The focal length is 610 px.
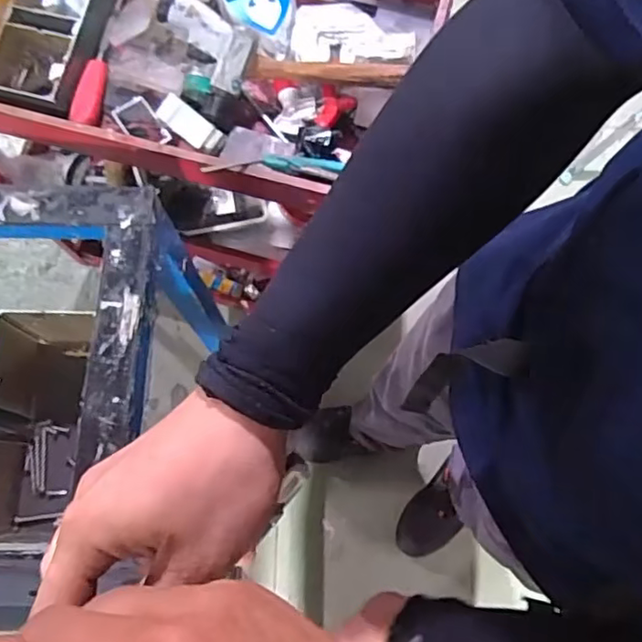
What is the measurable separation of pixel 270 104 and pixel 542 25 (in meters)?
0.64

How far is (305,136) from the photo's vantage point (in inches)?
30.43

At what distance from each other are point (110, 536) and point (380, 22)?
2.502 ft

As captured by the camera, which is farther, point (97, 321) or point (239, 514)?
point (97, 321)

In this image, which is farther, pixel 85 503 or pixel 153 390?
pixel 153 390

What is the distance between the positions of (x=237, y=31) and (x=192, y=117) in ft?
0.39

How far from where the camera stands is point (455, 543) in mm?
1244

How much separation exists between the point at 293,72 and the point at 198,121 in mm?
136

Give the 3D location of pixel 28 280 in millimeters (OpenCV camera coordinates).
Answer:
(-688, -96, 1470)

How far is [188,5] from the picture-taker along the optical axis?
0.78 meters

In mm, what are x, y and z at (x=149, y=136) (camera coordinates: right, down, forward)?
(-228, -247, 820)

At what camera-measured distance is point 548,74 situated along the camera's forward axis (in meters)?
0.26

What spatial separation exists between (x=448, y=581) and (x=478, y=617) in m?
0.93

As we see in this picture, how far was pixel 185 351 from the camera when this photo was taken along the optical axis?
1.41 m

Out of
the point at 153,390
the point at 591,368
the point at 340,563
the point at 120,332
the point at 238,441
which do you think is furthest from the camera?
the point at 153,390

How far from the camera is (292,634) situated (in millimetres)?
190

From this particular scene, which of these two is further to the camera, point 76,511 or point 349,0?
point 349,0

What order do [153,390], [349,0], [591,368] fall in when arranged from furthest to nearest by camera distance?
[153,390], [349,0], [591,368]

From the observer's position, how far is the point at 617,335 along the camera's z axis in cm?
26.3

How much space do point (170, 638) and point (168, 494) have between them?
0.285 ft

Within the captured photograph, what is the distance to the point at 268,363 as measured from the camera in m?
0.26

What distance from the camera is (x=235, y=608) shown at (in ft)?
0.60

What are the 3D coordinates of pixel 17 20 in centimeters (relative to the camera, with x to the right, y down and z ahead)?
(-40.2, -40.0, 82.3)
